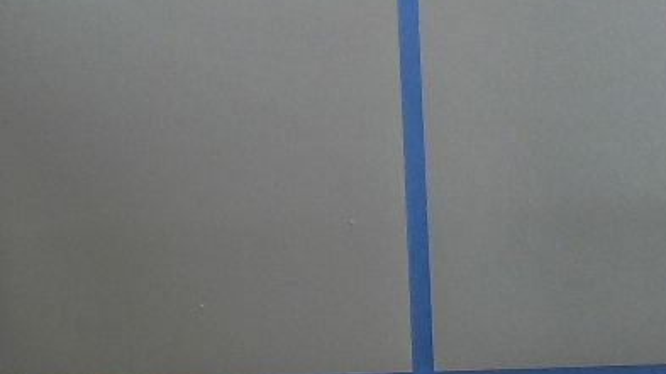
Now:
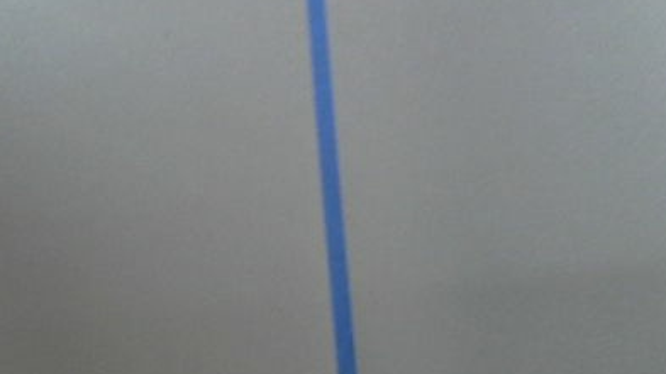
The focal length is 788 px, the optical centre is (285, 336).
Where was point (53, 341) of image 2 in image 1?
[106, 248]
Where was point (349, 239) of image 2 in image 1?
[430, 154]
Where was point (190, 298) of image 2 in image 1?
[255, 210]
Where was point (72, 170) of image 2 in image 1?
[133, 66]
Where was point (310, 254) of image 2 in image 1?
[387, 168]
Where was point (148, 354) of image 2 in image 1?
[207, 267]
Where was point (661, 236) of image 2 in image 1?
out of view
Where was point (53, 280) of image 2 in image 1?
[109, 184]
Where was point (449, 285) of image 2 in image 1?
[536, 208]
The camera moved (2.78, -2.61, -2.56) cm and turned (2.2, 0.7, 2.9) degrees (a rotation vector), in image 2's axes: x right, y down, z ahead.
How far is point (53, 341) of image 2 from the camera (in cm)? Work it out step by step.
Match in image 1: (106, 248)
Lens distortion: small
Without the rotation = (106, 248) rotated by (-2.2, -0.7, -2.9) degrees = (93, 288)
Parallax in y = 288 - 341 = -53 px
Pixels from centre = 288 - 336 = -48 px
Depth = (focal length * move down - pixels from centre * move ahead) / parallax = (788 * (-2.61) - (-48) * (-2.56)) / (-53) = (-2056.68 - 122.88) / (-53) = -2179.56 / (-53) = 41.1 cm
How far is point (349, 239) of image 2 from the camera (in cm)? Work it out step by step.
Match in image 1: (430, 154)
Lens distortion: small
Without the rotation = (430, 154) rotated by (-2.2, -0.7, -2.9) degrees = (410, 179)
Parallax in x = 410 - 349 = 61 px
Pixels from centre = 410 - 285 = 125 px
Depth = (focal length * move right - pixels from centre * move ahead) / parallax = (788 * 2.78 - 125 * (-2.56)) / 61 = (2190.64 - (-320)) / 61 = 2510.64 / 61 = 41.2 cm
